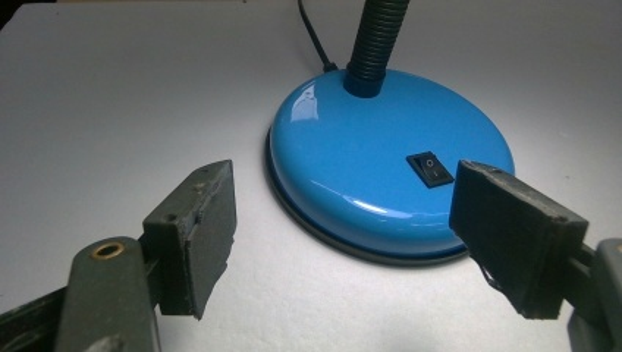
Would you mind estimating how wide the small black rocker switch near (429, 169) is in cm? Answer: Approximately 1.9 cm.
